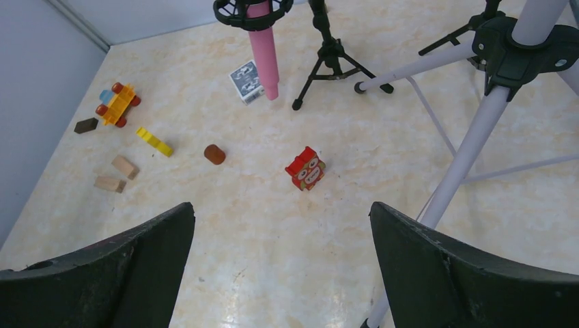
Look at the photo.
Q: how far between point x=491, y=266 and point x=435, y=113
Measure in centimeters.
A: 43.6
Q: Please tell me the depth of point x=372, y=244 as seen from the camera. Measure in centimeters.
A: 40.3
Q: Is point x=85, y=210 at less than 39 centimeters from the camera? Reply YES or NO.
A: NO
